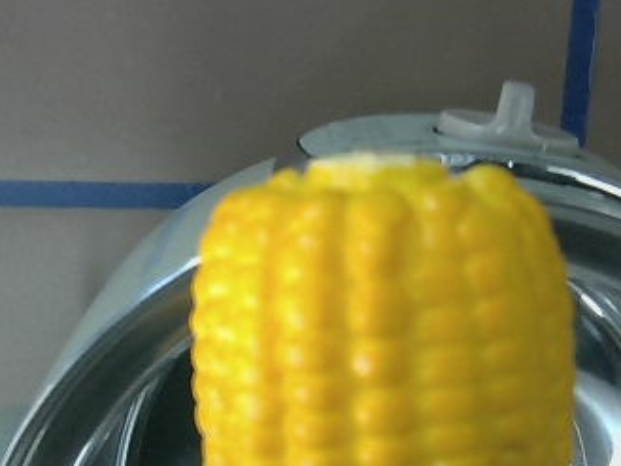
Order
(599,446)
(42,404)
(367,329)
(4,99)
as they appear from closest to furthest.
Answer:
1. (367,329)
2. (42,404)
3. (599,446)
4. (4,99)

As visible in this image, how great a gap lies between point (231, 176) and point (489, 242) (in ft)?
0.759

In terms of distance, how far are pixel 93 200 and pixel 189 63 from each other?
62mm

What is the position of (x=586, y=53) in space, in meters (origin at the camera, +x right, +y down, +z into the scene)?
(0.101, -0.065, 0.326)

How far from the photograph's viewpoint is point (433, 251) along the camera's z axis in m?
0.100

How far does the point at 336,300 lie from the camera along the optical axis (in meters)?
0.098

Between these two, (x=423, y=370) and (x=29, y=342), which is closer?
(x=423, y=370)

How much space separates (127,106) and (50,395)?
0.495 feet

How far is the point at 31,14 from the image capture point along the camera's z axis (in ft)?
1.043

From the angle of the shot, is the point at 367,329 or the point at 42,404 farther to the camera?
the point at 42,404

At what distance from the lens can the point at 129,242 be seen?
33.3 centimetres

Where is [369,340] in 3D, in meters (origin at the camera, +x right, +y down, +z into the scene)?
(0.007, 0.012, 0.097)

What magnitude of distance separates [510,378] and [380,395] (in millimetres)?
16

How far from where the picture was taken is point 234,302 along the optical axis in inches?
4.09

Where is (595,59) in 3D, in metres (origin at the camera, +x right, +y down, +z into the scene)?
(0.105, -0.064, 0.327)

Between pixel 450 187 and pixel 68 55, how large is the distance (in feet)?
0.805

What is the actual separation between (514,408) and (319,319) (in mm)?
26

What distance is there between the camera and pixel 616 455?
29.4 cm

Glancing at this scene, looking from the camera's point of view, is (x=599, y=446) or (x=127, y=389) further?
(x=599, y=446)

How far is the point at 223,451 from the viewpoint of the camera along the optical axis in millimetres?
107

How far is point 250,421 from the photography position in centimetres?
10.3

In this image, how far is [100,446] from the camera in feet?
0.711

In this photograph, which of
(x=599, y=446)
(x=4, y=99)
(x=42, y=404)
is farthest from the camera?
(x=4, y=99)
